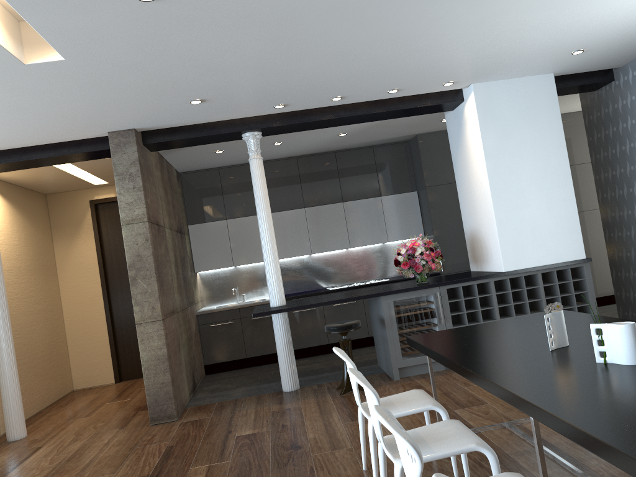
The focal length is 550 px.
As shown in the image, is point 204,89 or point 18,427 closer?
point 204,89

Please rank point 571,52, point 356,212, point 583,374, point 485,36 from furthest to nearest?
1. point 356,212
2. point 571,52
3. point 485,36
4. point 583,374

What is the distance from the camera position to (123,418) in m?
6.01

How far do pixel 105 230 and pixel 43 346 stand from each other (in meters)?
1.94

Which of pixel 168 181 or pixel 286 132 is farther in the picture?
pixel 168 181

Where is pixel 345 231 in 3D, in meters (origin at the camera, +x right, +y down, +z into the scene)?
(0.43, -0.11, 8.47)

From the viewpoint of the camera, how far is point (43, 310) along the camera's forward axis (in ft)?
25.1

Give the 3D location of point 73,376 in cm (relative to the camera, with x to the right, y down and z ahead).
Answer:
(-367, 207, 827)

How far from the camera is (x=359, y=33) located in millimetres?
4097

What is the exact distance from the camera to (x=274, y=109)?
5.75 meters

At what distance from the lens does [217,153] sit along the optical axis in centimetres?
743

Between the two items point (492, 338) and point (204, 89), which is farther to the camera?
point (204, 89)

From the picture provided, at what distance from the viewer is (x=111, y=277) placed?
8474mm

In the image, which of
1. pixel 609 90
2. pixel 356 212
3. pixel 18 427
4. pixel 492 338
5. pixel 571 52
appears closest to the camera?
pixel 492 338

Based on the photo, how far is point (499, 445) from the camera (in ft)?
11.8

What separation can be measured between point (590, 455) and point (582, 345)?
2.77 ft

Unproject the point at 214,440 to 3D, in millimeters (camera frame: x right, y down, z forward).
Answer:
(-878, 1717, 4677)

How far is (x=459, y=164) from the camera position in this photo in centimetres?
670

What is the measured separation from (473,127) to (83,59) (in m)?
4.05

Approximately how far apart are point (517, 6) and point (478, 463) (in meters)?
3.20

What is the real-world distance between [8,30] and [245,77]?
1.77m

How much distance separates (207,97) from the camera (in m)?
5.01

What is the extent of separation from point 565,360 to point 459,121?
4.37 m
